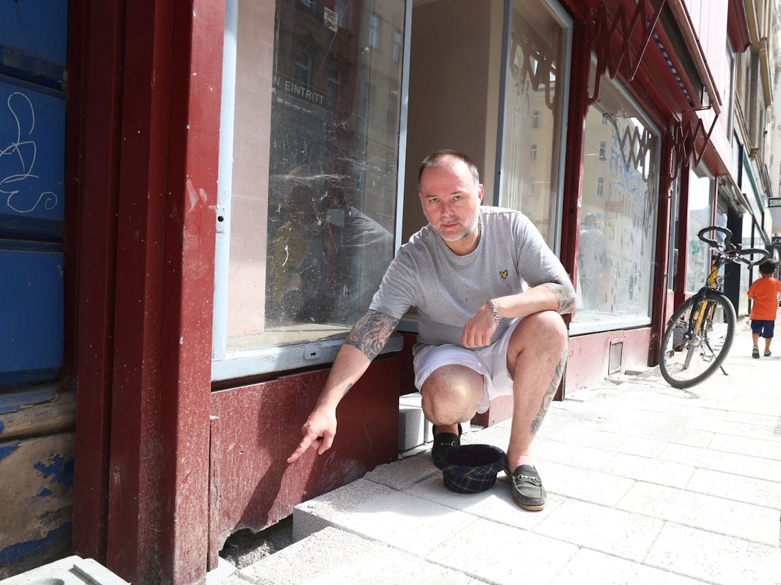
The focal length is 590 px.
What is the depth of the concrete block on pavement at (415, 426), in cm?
293.6
